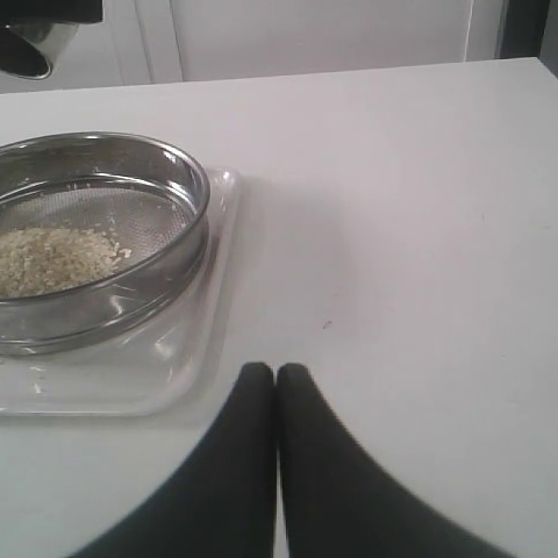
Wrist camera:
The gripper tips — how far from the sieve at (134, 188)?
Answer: 37.9 cm
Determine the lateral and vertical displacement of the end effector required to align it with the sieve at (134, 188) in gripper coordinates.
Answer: 10.6 cm to the left; 4.1 cm down
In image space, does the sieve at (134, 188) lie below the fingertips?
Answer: no
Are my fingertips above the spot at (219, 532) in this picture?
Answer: yes
